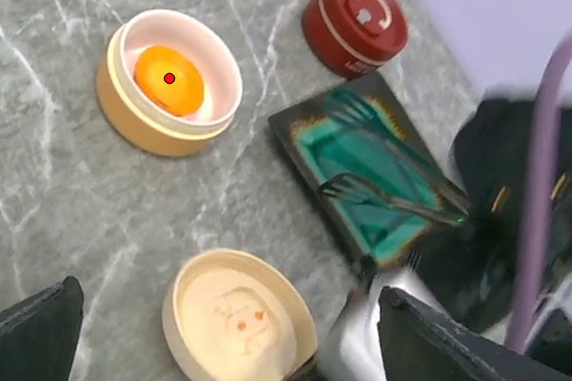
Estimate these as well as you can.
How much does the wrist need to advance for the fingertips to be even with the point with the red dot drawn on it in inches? 11.8
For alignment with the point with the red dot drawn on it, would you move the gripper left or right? left
